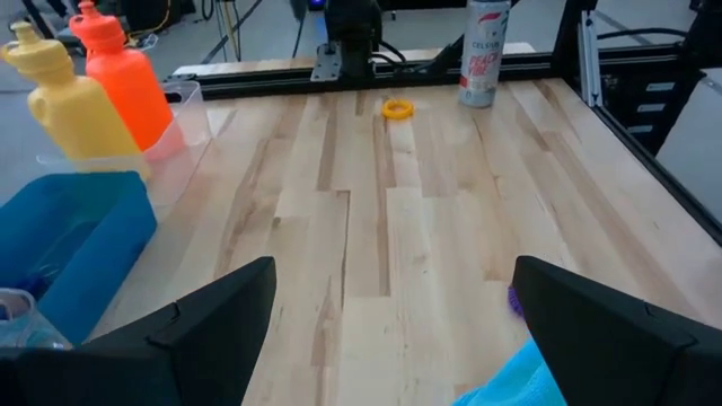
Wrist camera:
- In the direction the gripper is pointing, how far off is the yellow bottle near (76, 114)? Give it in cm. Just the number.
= 30.2
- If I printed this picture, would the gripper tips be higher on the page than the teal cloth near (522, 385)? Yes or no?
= yes
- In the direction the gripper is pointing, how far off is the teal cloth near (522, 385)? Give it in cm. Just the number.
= 8.9
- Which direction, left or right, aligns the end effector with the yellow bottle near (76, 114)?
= left
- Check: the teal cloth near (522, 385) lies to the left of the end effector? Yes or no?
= no
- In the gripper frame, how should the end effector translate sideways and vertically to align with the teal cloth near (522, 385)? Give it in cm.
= 9.5 right; 13.8 down
